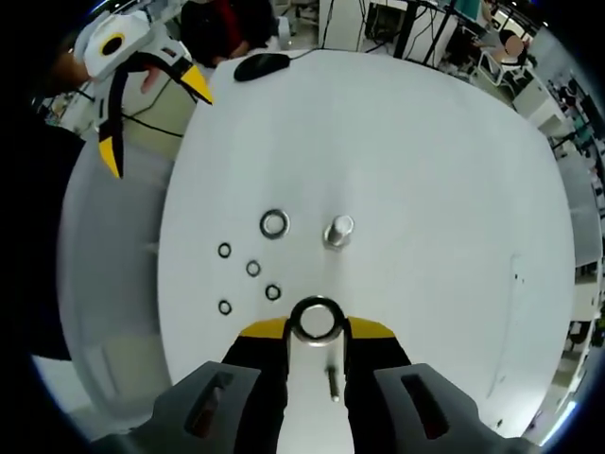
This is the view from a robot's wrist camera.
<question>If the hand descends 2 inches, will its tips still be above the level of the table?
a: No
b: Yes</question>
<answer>b: Yes</answer>
